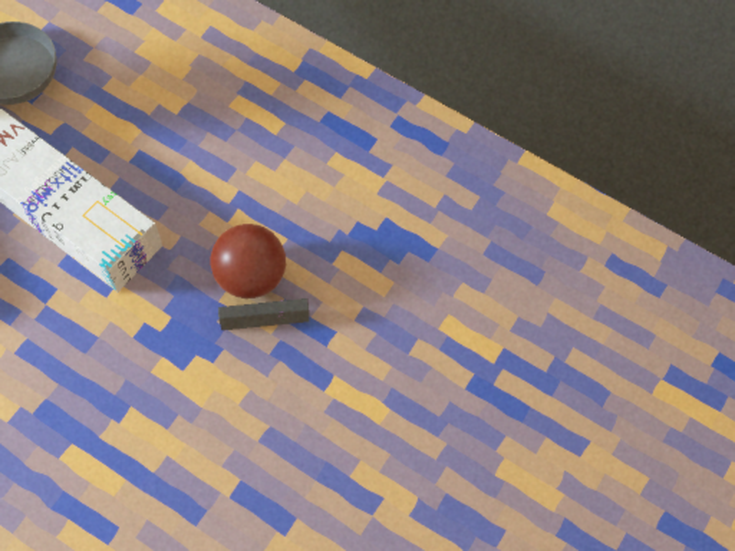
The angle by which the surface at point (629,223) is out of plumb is 90 deg.
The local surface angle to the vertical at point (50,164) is 90 deg.
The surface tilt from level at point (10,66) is 0 deg.
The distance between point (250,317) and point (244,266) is 5 centimetres.
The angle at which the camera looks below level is 66 deg.
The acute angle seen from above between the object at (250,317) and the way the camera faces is 78 deg.
